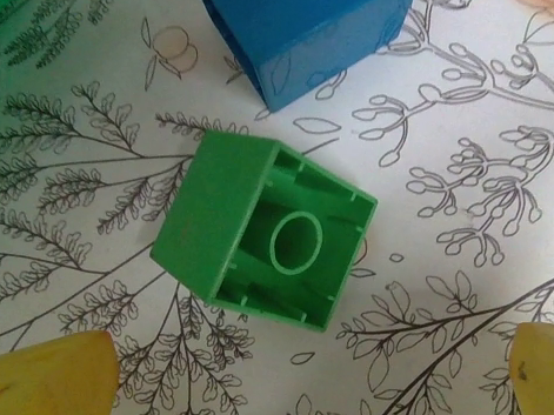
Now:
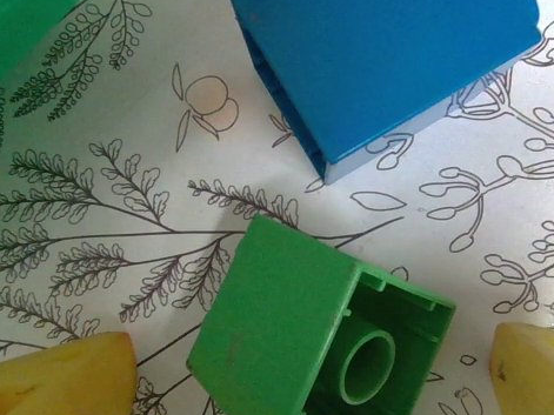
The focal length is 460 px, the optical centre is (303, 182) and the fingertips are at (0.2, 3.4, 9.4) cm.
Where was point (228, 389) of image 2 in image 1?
[178, 259]
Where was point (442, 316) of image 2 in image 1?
[365, 209]
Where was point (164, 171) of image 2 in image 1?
[134, 106]
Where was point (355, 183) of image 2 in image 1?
[297, 111]
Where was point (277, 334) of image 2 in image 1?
[215, 211]
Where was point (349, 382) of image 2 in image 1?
[282, 258]
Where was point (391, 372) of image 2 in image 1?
[318, 253]
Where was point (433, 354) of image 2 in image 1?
[358, 242]
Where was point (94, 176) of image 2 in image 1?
[76, 113]
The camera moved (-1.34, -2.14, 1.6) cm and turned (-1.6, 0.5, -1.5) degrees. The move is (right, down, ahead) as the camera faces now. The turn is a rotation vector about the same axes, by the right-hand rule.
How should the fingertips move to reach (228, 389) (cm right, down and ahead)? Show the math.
In image 1: (178, 259)
Lens distortion: small
With the camera's turn undone = (178, 259) rotated by (1.6, -0.5, 1.5) degrees = (172, 243)
Disparity in y = 243 − 389 = -146 px
Pixels from centre = 243 − 182 = 61 px
Depth = (focal length × move down − pixels from centre × move ahead) / disparity = (460 × (-2.14) − 61 × 1.6) / (-146) = (-984.4 − 97.6) / (-146) = -1082 / (-146) = 7.4 cm
Right of the camera = (x − centre x) × depth / focal length = (228 − 303) × 7.4 / 460 = -1.2 cm
Down from the camera = (y − centre y) × depth / focal length = (389 − 182) × 7.4 / 460 = 3.3 cm
From the fingertips = (right, down, depth) − fingertips = (-1.2, 3.3, 7.4) − (0.2, 3.4, 9.4) = (-1.4, -0.1, -2.0) cm
Would closing now pinch that exact spot? yes
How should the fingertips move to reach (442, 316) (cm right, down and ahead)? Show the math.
In image 1: (365, 209)
Lens distortion: small
With the camera's turn undone = (365, 209) rotated by (1.6, -0.5, 1.5) degrees = (360, 198)
Disparity in y = 198 − 316 = -118 px
Pixels from centre = 198 − 182 = 16 px
Depth = (focal length × move down − pixels from centre × move ahead) / disparity = (460 × (-2.14) − 16 × 1.6) / (-118) = (-984.4 − 25.6) / (-118) = -1010 / (-118) = 8.6 cm
Right of the camera = (x − centre x) × depth / focal length = (442 − 303) × 8.6 / 460 = 2.6 cm
Down from the camera = (y − centre y) × depth / focal length = (316 − 182) × 8.6 / 460 = 2.5 cm
From the fingertips = (right, down, depth) − fingertips = (2.6, 2.5, 8.6) − (0.2, 3.4, 9.4) = (2.4, -0.9, -0.8) cm
Would closing now pinch that exact spot? maybe
